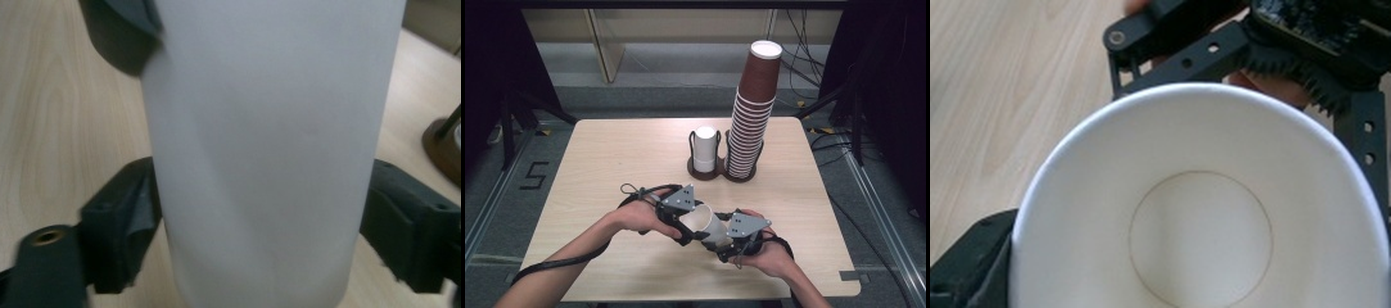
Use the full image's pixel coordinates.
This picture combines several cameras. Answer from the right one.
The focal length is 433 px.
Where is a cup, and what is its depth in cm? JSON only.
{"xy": [1199, 235], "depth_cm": 11.5}
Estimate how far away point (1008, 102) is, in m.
0.28
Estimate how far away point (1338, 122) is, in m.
0.14
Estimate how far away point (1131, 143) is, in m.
0.09
